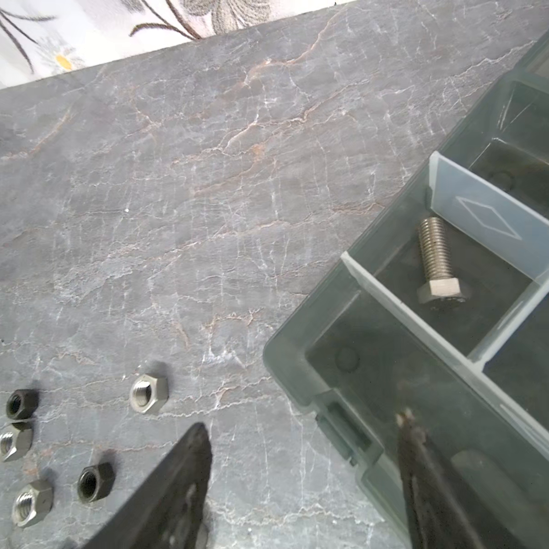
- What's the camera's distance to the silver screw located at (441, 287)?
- Somewhere near 162 mm.
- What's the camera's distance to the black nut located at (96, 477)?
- Somewhere near 215 mm.
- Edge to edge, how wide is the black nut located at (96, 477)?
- roughly 27 mm
